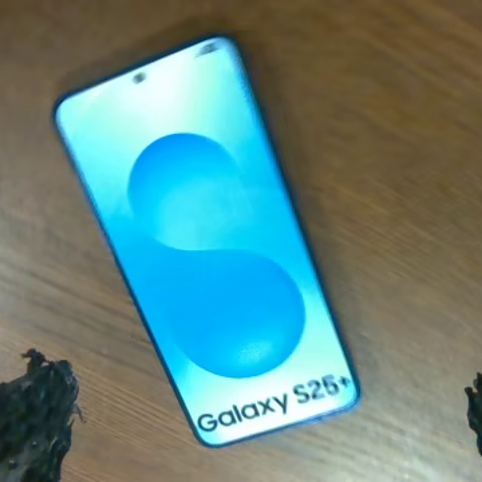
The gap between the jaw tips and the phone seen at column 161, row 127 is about 4.4 inches.
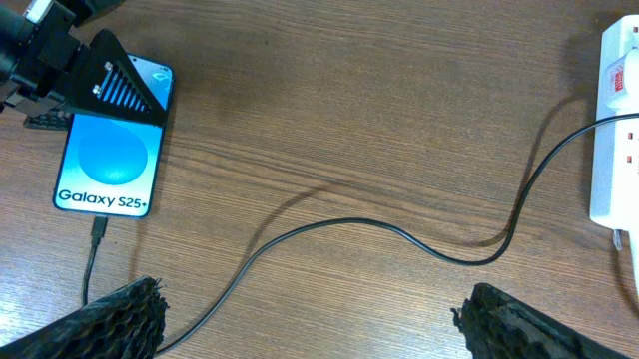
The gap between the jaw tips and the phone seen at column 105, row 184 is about 11.5 inches.
